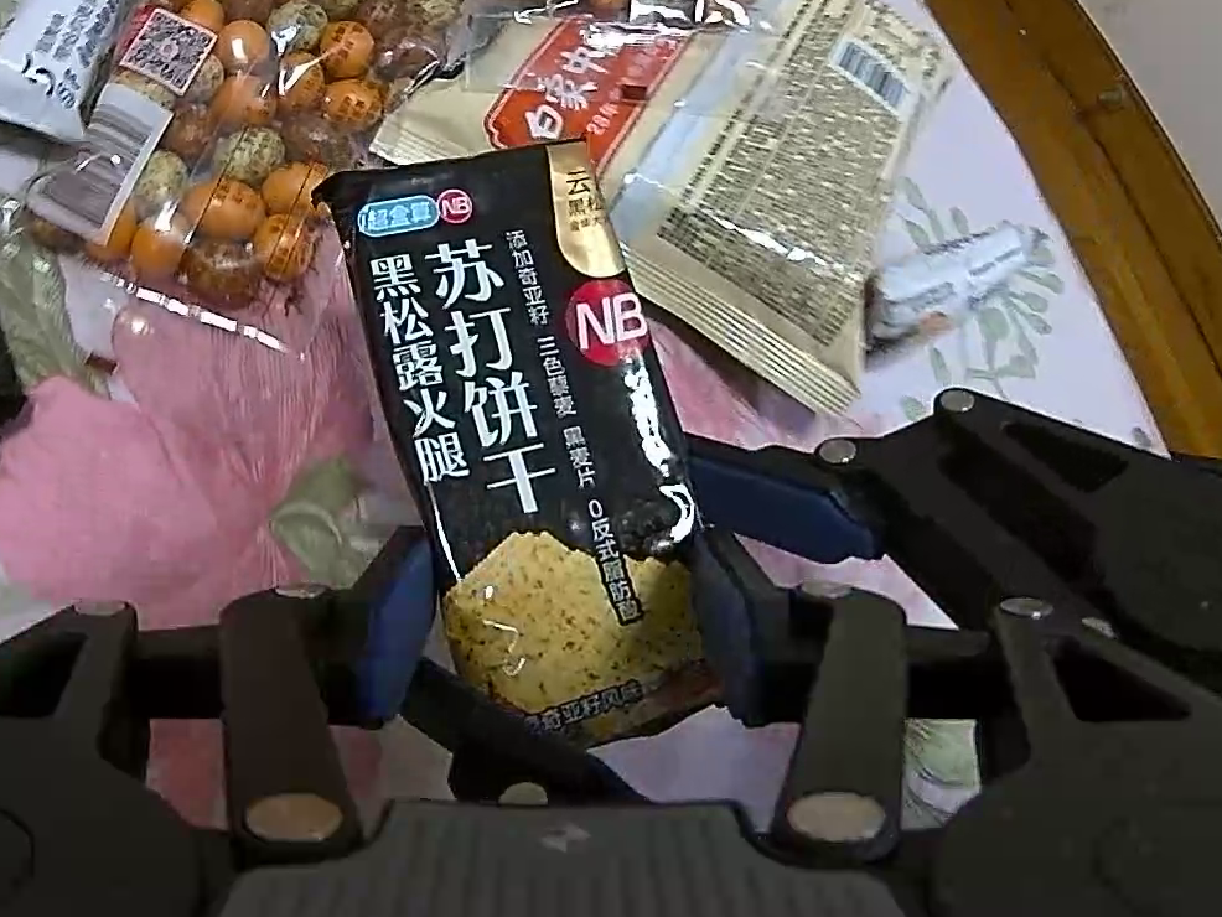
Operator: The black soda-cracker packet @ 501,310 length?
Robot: Approximately 110 millimeters.
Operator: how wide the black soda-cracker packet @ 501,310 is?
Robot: Approximately 49 millimeters.
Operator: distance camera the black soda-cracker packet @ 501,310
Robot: Approximately 169 millimeters.
